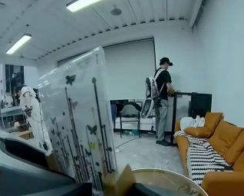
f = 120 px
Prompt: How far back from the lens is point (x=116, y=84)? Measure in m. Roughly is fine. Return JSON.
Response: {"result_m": 3.3}

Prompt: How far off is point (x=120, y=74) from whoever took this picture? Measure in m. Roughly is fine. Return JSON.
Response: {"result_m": 3.3}

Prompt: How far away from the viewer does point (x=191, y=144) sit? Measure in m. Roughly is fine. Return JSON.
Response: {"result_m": 1.2}

